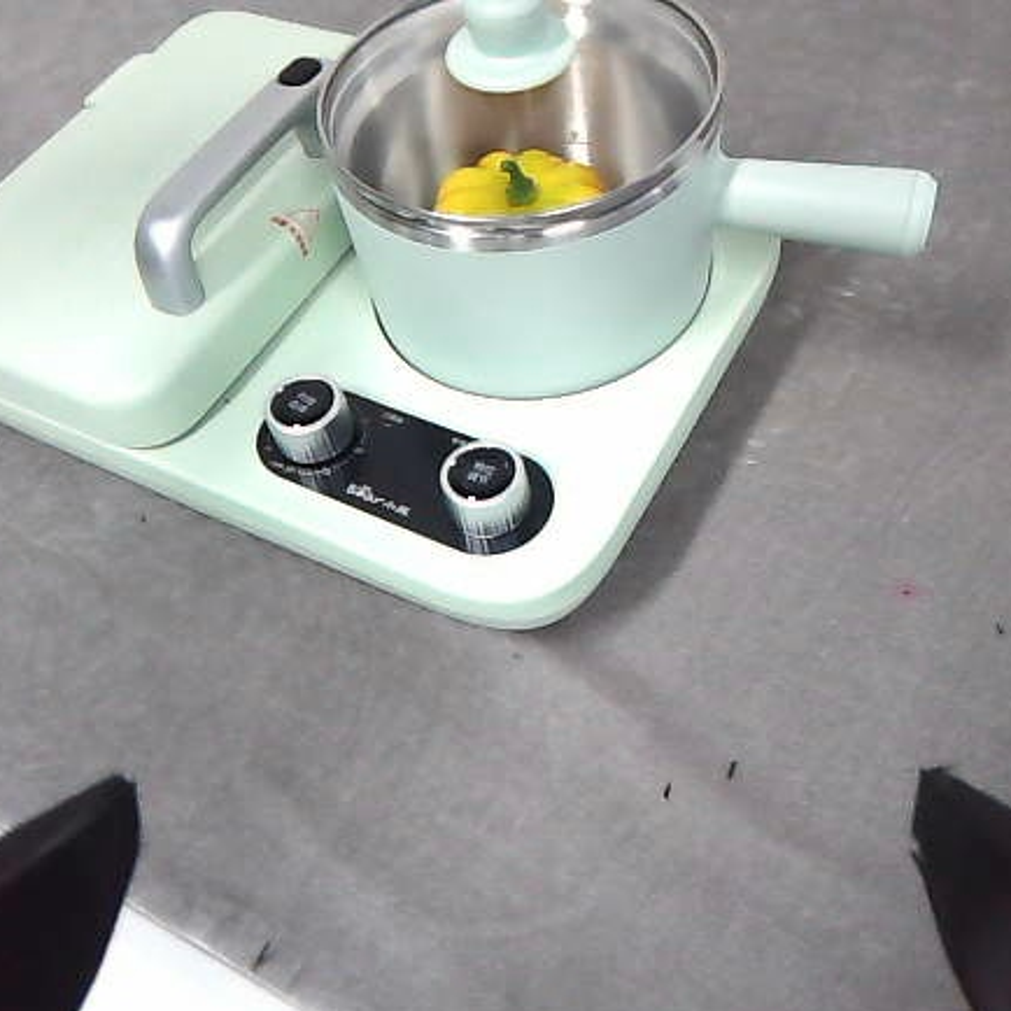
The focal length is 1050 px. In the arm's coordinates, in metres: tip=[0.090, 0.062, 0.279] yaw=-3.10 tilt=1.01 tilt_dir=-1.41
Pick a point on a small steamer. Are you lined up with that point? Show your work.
Small steamer: at (541, 276)
Going straight down, the gripper lands: below the image
Error right in the image ≈ -0.020 m
Error up in the image ≈ 0.262 m
Image right, in the arm's axes = (cos(yaw), sin(yaw)) = (cos(-3.10), sin(-3.10)) = (-0.999, -0.042)
Image up, in the arm's axes = (-sin(yaw), cos(yaw)) = (0.042, -0.999)
Move = error right * image right + error up * image up = -0.020 * (-0.999, -0.042) + 0.262 * (0.042, -0.999) = (0.031, -0.261) m
New position = tip + move = (0.090, 0.062) + (0.031, -0.261) = (0.121, -0.199) m
Distance to move = sqrt(0.031^2 + (-0.261)^2) = 0.263 m
Lined up (within 0.02 m)? 0.263 >= 0.02, so no
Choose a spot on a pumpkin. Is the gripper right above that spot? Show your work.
Pumpkin: at (511, 189)
Going straight down, the gripper lands: below the image
Error right in the image ≈ -0.033 m
Error up in the image ≈ 0.327 m
Image right, in the arm's axes = (cos(yaw), sin(yaw)) = (cos(-3.10), sin(-3.10)) = (-0.999, -0.042)
Image up, in the arm's axes = (-sin(yaw), cos(yaw)) = (0.042, -0.999)
Move = error right * image right + error up * image up = -0.033 * (-0.999, -0.042) + 0.327 * (0.042, -0.999) = (0.047, -0.325) m
New position = tip + move = (0.090, 0.062) + (0.047, -0.325) = (0.137, -0.263) m
Distance to move = sqrt(0.047^2 + (-0.325)^2) = 0.328 m
Lined up (within 0.02 m)? 0.328 >= 0.02, so no
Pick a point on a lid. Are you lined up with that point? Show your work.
Lid: at (515, 71)
Going straight down, the gripper lands: below the image
Error right in the image ≈ -0.022 m
Error up in the image ≈ 0.321 m
Image right, in the arm's axes = (cos(yaw), sin(yaw)) = (cos(-3.10), sin(-3.10)) = (-0.999, -0.042)
Image up, in the arm's axes = (-sin(yaw), cos(yaw)) = (0.042, -0.999)
Move = error right * image right + error up * image up = -0.022 * (-0.999, -0.042) + 0.321 * (0.042, -0.999) = (0.035, -0.320) m
New position = tip + move = (0.090, 0.062) + (0.035, -0.320) = (0.125, -0.258) m
Distance to move = sqrt(0.035^2 + (-0.320)^2) = 0.322 m
Lined up (within 0.02 m)? 0.322 >= 0.02, so no
